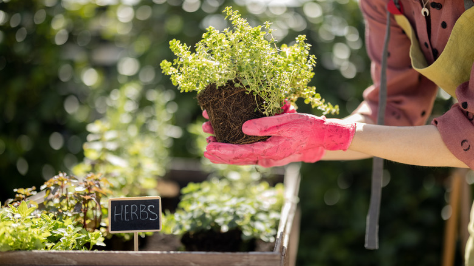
Longest side of the soil on roots located at x=230, y=112 — how long? Round it.
=> 0.11 metres
what is distance of the soil on roots located at x=230, y=112 to the camera
Round it.
=> 0.85 metres
From this vantage point, how far off is the pink gardening glove located at x=284, y=141? Round it.
=> 0.82 metres
wondering how long the pink gardening glove located at x=284, y=141 is
Round it.
=> 0.22 metres
